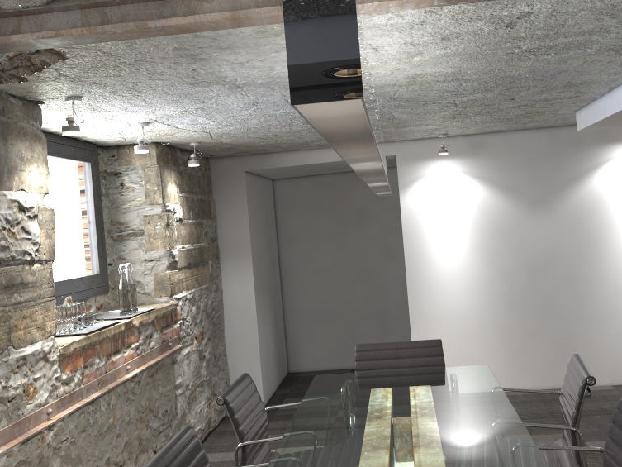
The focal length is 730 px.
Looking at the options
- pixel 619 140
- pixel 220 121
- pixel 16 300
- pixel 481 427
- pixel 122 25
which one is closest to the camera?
pixel 122 25

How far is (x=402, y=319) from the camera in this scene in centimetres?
748

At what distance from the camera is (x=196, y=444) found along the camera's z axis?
257cm

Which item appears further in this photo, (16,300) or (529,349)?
(529,349)

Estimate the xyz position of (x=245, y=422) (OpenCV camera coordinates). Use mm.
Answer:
(-276, 804, 3137)

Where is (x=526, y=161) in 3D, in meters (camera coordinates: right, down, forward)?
(1.78, -0.59, 5.97)

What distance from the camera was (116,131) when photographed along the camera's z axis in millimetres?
4351

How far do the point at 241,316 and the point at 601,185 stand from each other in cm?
318

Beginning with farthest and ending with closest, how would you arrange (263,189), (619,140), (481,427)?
(263,189), (619,140), (481,427)

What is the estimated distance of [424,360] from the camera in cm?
392

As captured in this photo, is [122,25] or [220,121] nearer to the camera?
[122,25]

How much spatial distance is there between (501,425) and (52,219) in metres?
2.11

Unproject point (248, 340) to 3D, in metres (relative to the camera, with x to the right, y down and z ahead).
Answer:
(-0.53, 0.91, 6.28)

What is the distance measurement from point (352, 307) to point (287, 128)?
10.4 feet

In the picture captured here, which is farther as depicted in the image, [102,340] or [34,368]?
[102,340]

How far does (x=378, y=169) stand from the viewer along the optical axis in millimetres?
1732

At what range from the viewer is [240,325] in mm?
6287

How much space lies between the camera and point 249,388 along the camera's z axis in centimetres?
338

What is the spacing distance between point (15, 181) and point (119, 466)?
1647 millimetres

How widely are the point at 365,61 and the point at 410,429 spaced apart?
2.13 m

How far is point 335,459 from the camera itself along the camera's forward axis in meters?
2.49

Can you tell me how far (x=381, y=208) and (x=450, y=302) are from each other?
5.57 ft

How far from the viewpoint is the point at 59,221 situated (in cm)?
428
